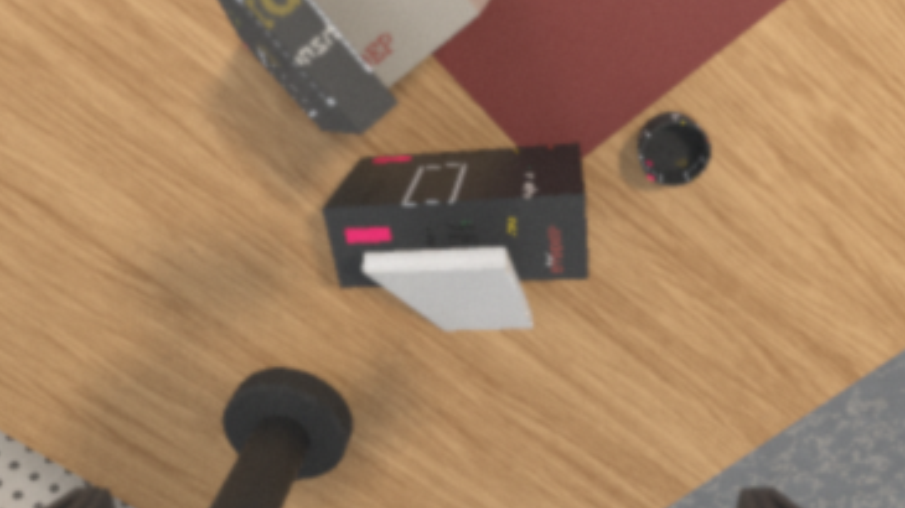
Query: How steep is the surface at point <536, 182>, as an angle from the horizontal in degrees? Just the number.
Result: 90
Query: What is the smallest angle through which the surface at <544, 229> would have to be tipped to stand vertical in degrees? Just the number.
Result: 90
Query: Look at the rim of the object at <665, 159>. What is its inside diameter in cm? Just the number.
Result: 3
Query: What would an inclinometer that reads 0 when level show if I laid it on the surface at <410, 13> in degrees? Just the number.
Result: 0
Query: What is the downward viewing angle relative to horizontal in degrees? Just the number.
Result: 59
